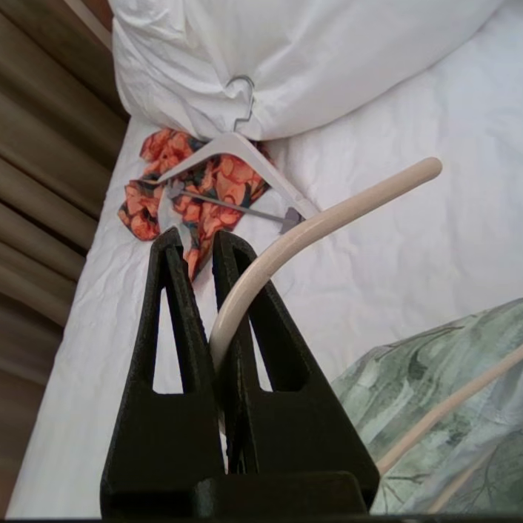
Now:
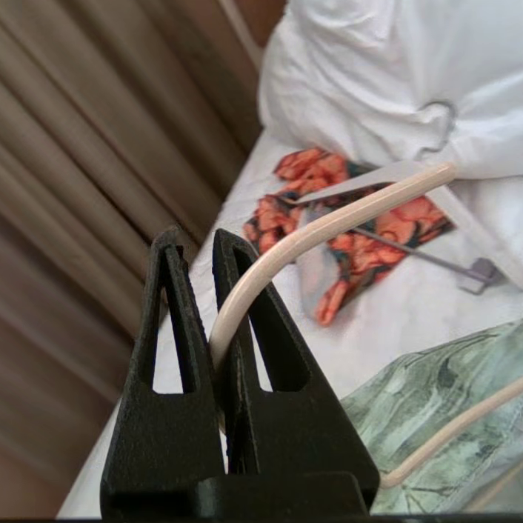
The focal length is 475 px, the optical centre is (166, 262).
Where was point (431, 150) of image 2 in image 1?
[243, 120]
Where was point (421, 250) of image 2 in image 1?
[252, 207]
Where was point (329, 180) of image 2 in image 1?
[179, 157]
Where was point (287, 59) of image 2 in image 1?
[125, 50]
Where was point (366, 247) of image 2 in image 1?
[212, 214]
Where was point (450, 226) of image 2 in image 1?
[267, 183]
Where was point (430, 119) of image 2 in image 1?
[235, 94]
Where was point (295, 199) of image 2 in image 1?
[156, 179]
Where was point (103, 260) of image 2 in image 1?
[16, 264]
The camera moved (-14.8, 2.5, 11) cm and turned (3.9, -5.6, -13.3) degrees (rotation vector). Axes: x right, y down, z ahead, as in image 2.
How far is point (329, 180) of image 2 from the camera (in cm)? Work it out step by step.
Match in image 1: (179, 157)
Lens distortion: small
With the camera's turn undone = (179, 157) rotated by (-3.9, 5.6, 13.3) degrees = (245, 200)
Parallax in x = 245 - 329 = -84 px
Pixels from centre = 245 - 166 = 79 px
Depth = (focal length * move right - pixels from centre * move ahead) / parallax = (475 * (-14.8) - 79 * 11) / (-84) = (-7030 - 869) / (-84) = -7899 / (-84) = 94.0 cm
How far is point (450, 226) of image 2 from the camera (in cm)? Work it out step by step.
Match in image 1: (267, 183)
Lens distortion: small
With the camera's turn undone = (267, 183) rotated by (-3.9, 5.6, 13.3) degrees = (328, 245)
Parallax in x = 328 - 450 = -122 px
Pixels from centre = 328 - 166 = 162 px
Depth = (focal length * move right - pixels from centre * move ahead) / parallax = (475 * (-14.8) - 162 * 11) / (-122) = (-7030 - 1782) / (-122) = -8812 / (-122) = 72.2 cm
